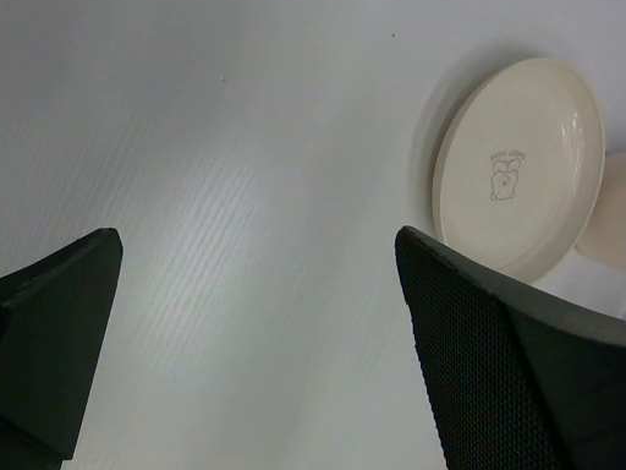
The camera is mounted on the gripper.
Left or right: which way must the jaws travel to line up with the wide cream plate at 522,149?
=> Right
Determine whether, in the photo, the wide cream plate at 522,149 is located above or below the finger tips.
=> Above
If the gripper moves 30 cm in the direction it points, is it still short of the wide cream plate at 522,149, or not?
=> Nope
